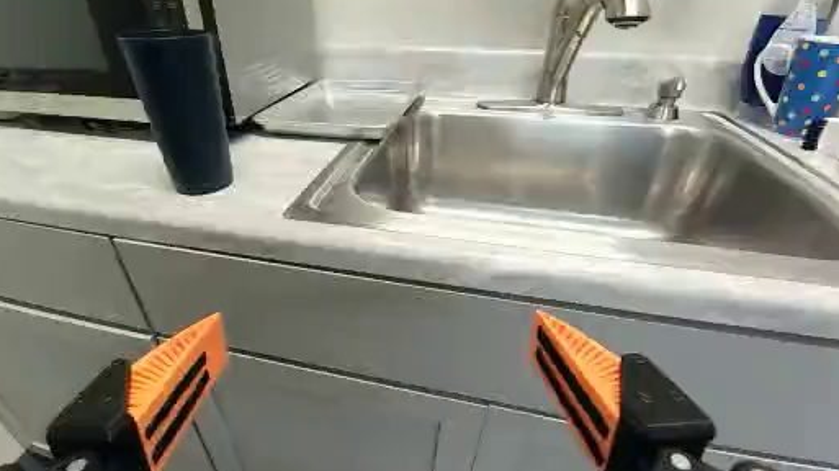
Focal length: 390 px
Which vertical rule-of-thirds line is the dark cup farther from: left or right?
Right

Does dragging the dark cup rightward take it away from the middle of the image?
No

